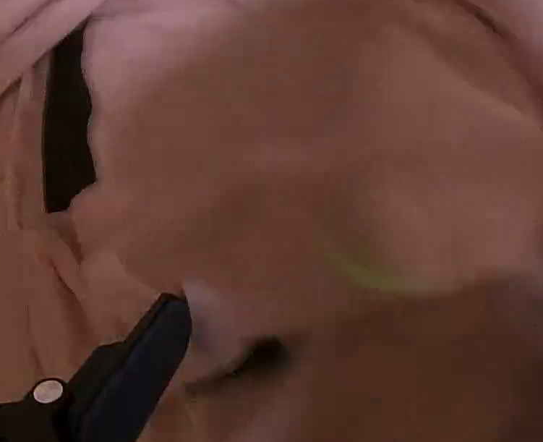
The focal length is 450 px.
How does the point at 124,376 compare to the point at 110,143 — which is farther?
the point at 110,143

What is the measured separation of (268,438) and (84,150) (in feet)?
0.414

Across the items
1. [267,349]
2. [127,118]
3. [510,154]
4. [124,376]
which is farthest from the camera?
[127,118]

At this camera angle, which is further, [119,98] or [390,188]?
[119,98]

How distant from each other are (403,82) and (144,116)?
92 mm

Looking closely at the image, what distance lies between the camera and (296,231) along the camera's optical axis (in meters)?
0.124

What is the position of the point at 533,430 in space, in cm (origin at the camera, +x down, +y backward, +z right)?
(5.7, -9.1, 6.3)

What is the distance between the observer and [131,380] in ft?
0.284

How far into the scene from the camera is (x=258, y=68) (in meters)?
0.140

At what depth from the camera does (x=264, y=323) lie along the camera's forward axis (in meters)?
0.124

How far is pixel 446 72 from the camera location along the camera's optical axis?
116 mm

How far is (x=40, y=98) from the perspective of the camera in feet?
0.623

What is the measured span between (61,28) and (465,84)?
6.98 inches

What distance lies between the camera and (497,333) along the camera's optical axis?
3.96 inches

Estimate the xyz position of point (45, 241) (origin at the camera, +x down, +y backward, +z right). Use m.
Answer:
(0.011, -0.175, -0.098)

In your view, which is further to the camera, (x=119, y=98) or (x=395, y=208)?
(x=119, y=98)

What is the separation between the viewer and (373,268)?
11.4 cm

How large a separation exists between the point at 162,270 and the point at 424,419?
0.290 ft

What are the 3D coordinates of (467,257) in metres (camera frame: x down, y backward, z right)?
(0.010, -0.105, 0.049)

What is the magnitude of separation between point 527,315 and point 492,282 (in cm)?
1.3

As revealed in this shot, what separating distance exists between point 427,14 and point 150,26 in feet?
0.349

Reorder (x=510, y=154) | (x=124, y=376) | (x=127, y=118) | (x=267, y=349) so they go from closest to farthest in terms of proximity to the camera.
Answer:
(x=124, y=376), (x=510, y=154), (x=267, y=349), (x=127, y=118)

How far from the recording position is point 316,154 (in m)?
0.126
